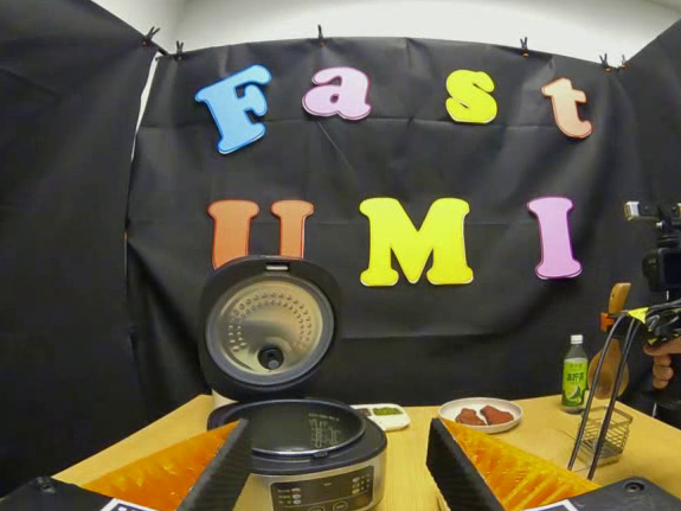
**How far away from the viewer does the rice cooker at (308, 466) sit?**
Approx. 32.8 cm

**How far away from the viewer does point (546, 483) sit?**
Approx. 8.1 cm

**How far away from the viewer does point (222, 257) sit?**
Approx. 105.8 cm

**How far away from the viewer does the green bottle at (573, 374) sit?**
Approx. 71.1 cm

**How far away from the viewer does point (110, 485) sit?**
Approx. 7.7 cm

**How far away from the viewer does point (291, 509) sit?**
Approx. 31.4 cm

